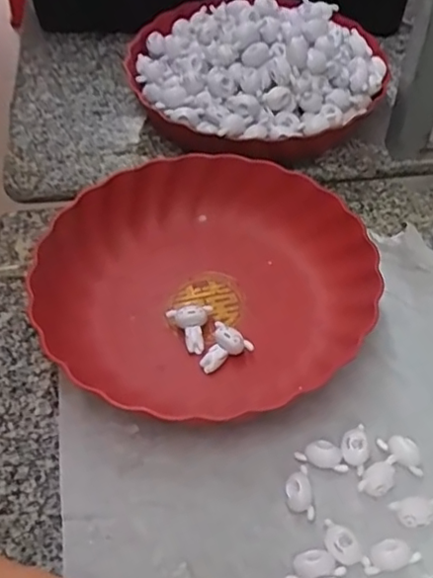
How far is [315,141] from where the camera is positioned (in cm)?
54.1

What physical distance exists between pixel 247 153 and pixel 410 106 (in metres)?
0.153

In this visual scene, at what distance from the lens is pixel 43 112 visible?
65.0 cm

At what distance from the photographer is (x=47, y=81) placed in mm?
692

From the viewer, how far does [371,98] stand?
22.85 inches

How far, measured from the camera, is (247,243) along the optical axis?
0.522m

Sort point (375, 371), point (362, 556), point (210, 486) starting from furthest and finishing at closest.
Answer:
point (375, 371)
point (210, 486)
point (362, 556)

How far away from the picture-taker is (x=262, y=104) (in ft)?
1.752

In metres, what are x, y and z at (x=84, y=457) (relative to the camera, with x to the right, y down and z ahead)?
(-0.087, 0.112, 0.390)

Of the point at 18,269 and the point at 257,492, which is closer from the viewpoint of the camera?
the point at 257,492

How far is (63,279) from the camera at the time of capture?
455mm

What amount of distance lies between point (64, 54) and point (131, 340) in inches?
16.24

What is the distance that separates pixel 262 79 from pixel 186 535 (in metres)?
0.381

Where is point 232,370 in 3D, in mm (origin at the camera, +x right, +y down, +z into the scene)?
(12, 60, 436)

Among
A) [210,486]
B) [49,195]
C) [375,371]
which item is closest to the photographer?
[210,486]

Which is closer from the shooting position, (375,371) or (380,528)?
(380,528)

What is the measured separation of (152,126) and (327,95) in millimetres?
179

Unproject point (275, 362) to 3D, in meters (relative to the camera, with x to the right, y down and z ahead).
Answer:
(0.044, 0.054, 0.439)

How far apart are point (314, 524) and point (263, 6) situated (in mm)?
452

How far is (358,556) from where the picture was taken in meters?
0.337

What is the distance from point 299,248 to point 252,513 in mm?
225

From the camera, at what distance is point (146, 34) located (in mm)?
647

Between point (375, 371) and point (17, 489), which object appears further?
point (375, 371)
